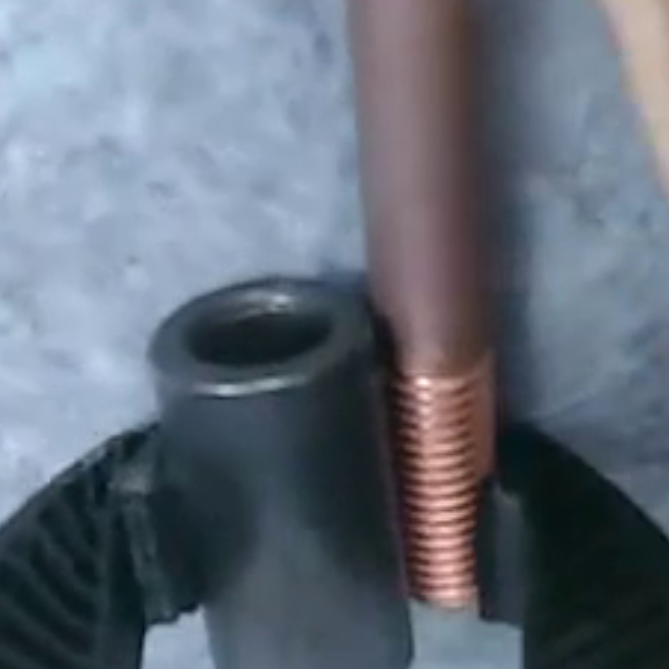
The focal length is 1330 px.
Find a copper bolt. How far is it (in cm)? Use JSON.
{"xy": [398, 99], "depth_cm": 10.0}
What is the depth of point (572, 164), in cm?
11.2
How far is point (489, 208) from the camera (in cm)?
11.4
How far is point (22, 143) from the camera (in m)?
0.11
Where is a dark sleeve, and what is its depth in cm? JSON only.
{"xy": [276, 498], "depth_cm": 10.5}
